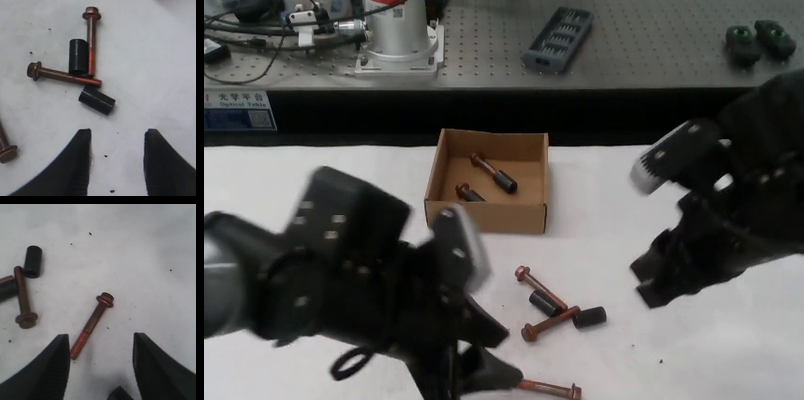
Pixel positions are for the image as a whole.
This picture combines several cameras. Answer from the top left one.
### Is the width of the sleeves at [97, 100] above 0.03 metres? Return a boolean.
false

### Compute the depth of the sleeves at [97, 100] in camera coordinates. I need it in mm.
About 242 millimetres.

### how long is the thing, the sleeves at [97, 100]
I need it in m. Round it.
Somewhere around 0.04 metres.

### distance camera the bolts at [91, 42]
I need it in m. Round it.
About 0.26 metres.

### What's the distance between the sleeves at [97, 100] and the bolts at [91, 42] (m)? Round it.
Just about 0.06 metres.

